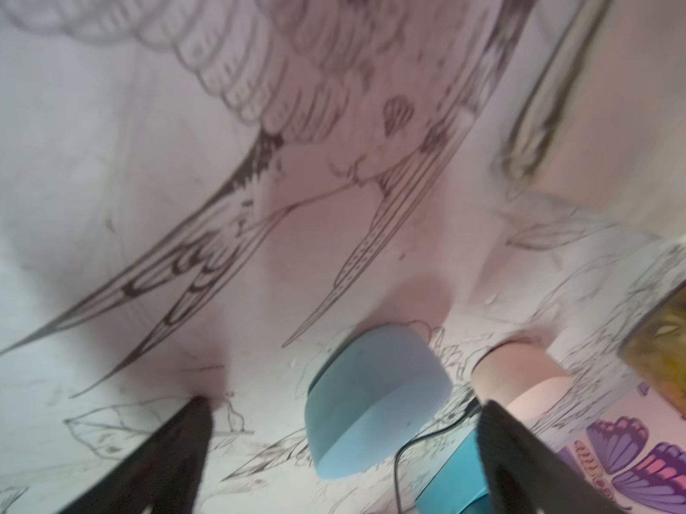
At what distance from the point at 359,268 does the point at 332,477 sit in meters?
0.079

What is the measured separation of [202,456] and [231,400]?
0.016 meters

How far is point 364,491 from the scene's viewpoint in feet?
0.739

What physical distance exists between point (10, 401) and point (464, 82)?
0.132 m

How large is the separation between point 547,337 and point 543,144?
0.144 m

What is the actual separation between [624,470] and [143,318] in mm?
770

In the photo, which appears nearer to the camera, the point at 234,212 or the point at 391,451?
the point at 234,212

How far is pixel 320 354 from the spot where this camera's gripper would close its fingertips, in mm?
20

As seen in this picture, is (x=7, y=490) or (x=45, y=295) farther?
(x=7, y=490)

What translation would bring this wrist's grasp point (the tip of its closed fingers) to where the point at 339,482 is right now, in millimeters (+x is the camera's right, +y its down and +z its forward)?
(-3, 91, 96)

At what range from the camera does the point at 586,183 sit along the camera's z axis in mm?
97

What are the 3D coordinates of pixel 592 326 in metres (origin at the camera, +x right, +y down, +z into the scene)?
(0.173, 0.045, 0.200)

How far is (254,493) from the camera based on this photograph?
153 mm

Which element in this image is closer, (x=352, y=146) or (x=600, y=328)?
(x=352, y=146)

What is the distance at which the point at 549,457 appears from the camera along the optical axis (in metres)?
0.068

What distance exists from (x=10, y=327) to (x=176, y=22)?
0.223ft

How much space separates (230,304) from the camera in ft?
0.258

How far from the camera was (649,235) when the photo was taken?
0.486 ft

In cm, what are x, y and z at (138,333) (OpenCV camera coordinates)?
(-5.2, 1.8, 7.4)

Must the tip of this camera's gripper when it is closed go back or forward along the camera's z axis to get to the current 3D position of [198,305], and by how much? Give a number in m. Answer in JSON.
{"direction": "back", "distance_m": 0.021}

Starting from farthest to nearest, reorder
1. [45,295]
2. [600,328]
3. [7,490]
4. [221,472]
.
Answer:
[600,328]
[221,472]
[7,490]
[45,295]

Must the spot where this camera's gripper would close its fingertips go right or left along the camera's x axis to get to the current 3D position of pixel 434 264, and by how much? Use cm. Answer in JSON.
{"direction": "right", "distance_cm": 3.1}

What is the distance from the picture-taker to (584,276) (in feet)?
0.485

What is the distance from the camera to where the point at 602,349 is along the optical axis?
0.244m

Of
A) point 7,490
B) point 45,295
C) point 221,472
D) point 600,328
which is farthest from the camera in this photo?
point 600,328

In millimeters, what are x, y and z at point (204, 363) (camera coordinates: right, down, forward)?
(-42, 30, 87)

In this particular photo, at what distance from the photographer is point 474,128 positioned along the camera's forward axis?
0.242 feet
